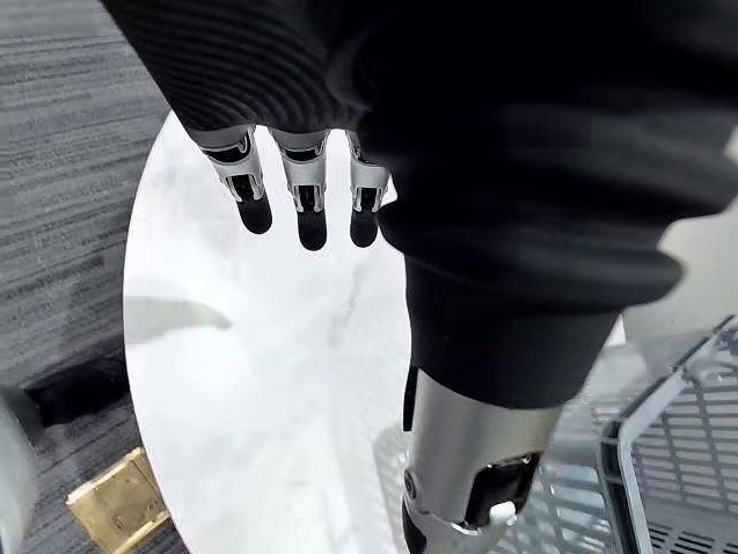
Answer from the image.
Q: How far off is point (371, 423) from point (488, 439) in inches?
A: 10.4in.
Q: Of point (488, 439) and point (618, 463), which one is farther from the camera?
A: Point (618, 463).
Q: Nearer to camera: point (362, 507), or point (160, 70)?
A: Point (160, 70).
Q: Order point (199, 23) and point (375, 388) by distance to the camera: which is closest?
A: Point (199, 23).
